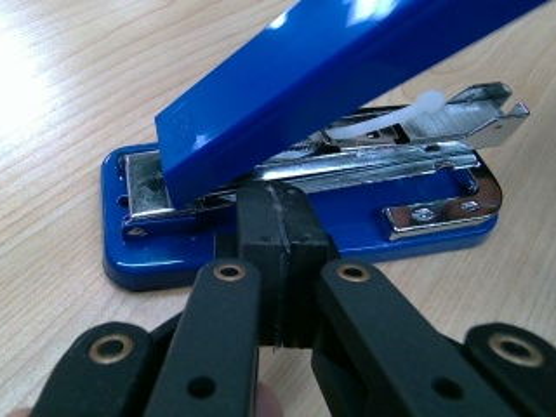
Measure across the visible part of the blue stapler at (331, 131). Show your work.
Physical size: about 13.2 cm
Edges: (105, 160), (524, 107)
Size in the image = sqrt((524 - 105)^2 + (160 - 107)^2) = 422 px
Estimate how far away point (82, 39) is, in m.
0.179
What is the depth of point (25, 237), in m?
0.118
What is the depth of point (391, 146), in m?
0.115
